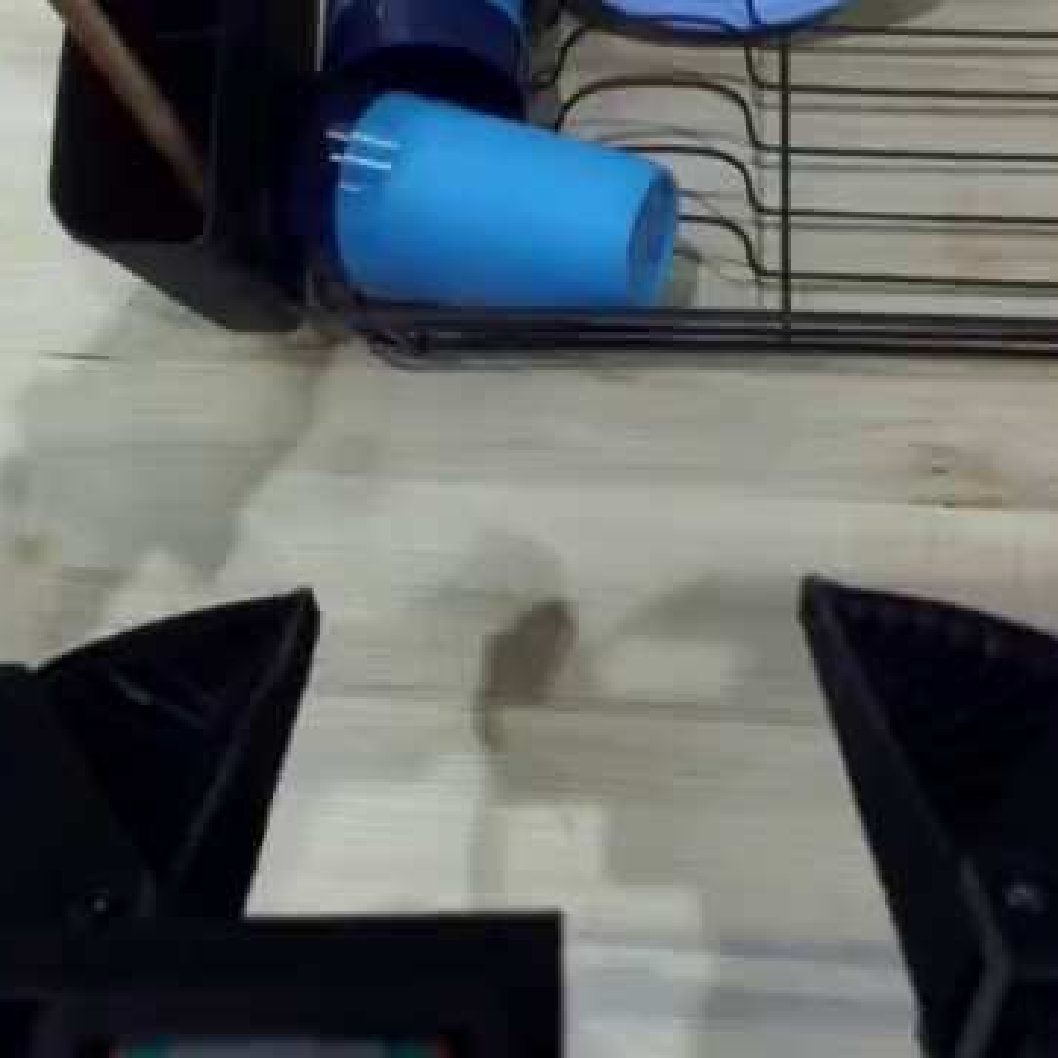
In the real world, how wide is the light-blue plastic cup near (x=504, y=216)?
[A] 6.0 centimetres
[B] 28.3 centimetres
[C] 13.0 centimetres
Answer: A
